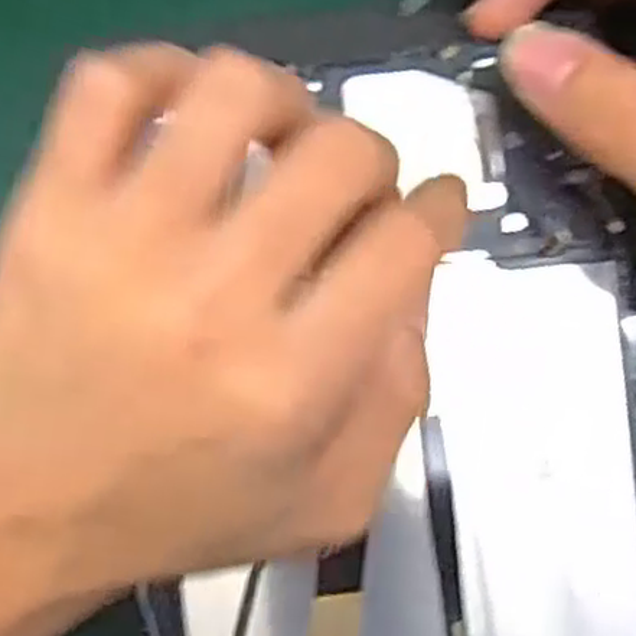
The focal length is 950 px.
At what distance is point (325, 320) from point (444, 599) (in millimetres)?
110

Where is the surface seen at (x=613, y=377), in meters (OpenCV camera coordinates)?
(0.086, 0.018, 0.278)

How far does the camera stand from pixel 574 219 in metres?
0.276

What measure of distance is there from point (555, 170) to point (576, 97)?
0.128 feet

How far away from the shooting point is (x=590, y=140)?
0.793ft

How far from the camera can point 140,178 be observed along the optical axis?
19.5 centimetres

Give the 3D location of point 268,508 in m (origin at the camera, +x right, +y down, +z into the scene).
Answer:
(-0.011, 0.043, 0.212)

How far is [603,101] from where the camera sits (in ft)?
0.784

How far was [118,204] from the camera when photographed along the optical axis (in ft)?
0.645

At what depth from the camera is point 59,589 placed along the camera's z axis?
0.225m

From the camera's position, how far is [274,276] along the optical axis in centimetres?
19.5

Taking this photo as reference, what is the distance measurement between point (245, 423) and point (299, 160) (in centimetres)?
5.6

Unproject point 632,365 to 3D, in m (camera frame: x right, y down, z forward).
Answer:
(0.091, 0.014, 0.276)

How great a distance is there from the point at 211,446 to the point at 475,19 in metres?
0.147

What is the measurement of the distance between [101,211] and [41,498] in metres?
0.067

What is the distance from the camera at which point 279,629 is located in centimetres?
26.5

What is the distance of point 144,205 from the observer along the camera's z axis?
0.195 meters
